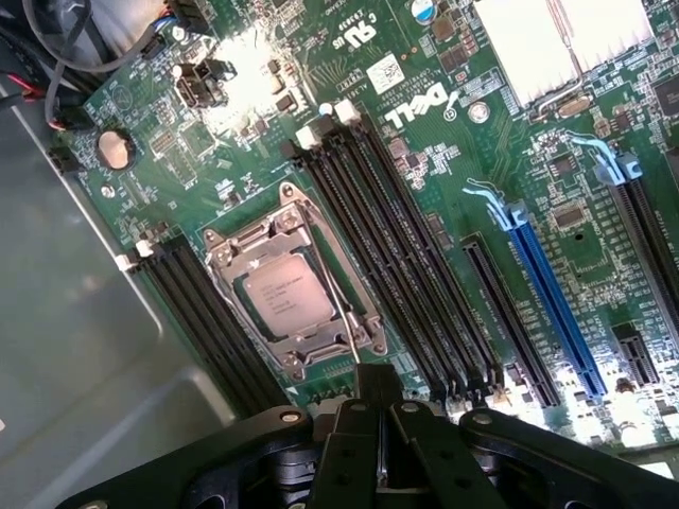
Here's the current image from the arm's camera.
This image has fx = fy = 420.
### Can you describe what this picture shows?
A black gripper reaches over a green circuit board with a processor in a metal frame, black and blue slots, and a grey metal surface beside it.

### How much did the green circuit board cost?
The photo can't tell.

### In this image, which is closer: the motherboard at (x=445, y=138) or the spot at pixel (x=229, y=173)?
The motherboard at (x=445, y=138).

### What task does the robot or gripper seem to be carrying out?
It seems to be working at the processor socket of a computer board, perhaps handling its metal lever.

